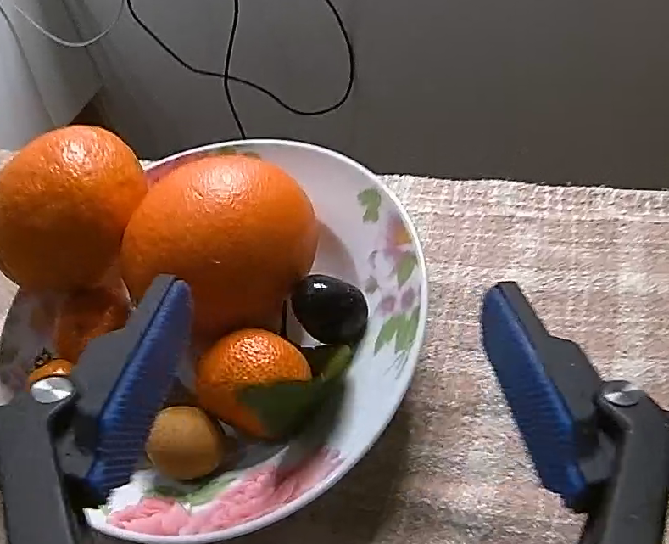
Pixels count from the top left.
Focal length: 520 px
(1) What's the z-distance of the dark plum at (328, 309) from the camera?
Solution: 17.4 centimeters
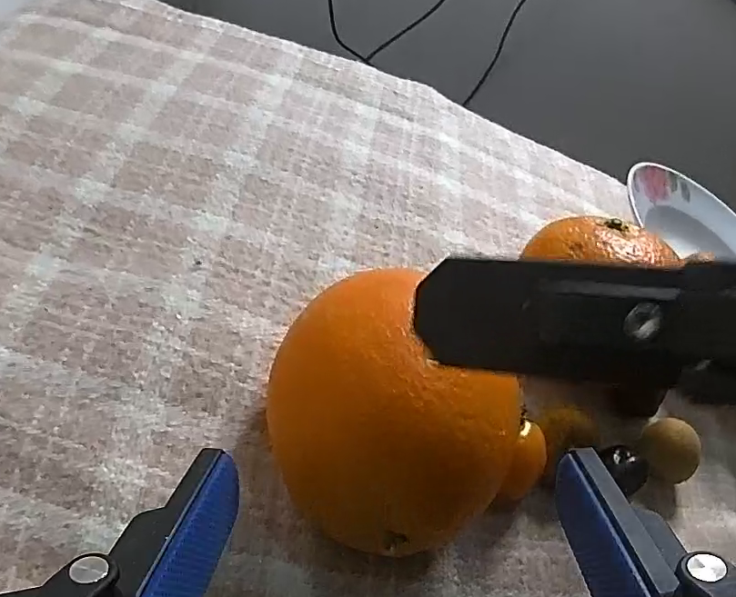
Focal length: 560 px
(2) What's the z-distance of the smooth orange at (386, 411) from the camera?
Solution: 11.5 centimeters
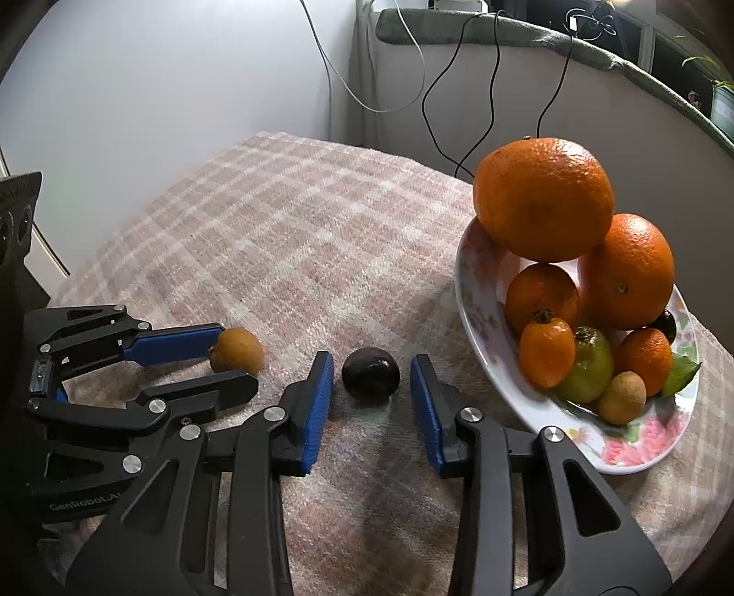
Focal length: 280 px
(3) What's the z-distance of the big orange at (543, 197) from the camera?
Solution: 9.3 centimeters
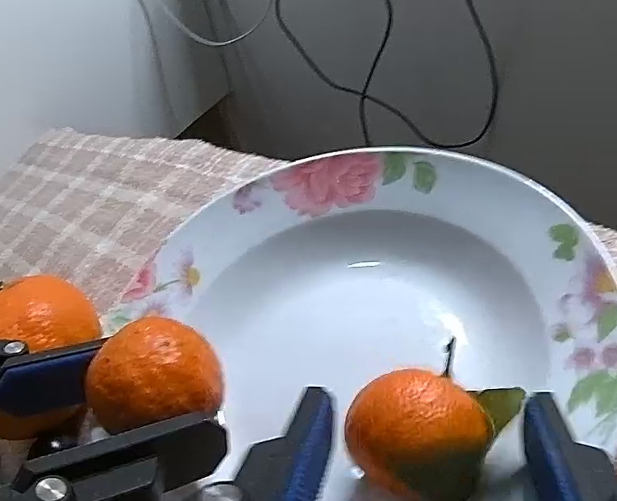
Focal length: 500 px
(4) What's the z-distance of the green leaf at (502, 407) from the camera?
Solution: 11.8 centimeters
